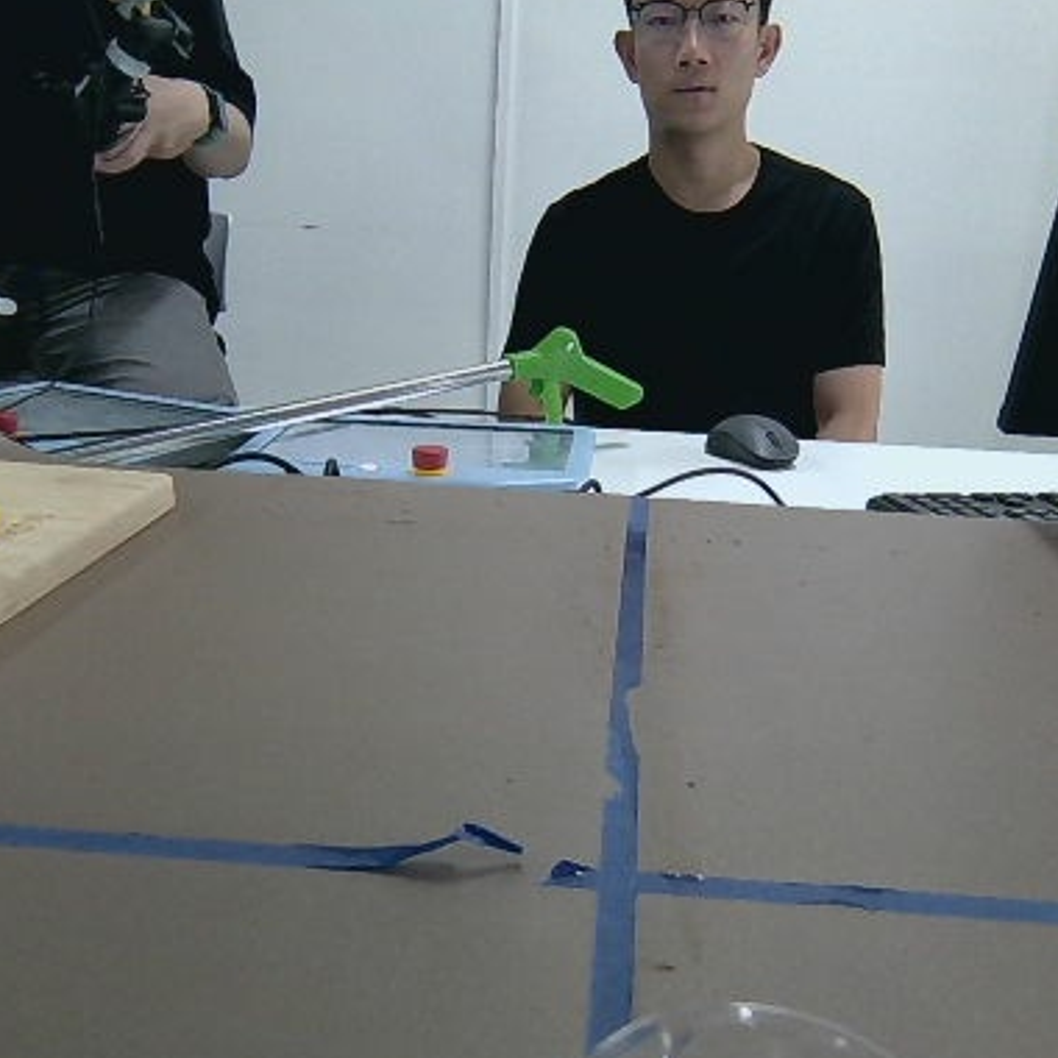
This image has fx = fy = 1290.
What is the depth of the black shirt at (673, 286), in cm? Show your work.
Real size: about 46.6 cm
Edge pixels: (522, 280), (880, 296)
Apparent size = sqrt((880 - 522)^2 + (296 - 280)^2) = 358 px
Distance = focal length * real size / apparent size = 1290 * 46.6 / 358 = 167.9 cm
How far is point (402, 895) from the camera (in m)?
0.328
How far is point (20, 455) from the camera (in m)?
0.701
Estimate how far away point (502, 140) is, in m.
2.435
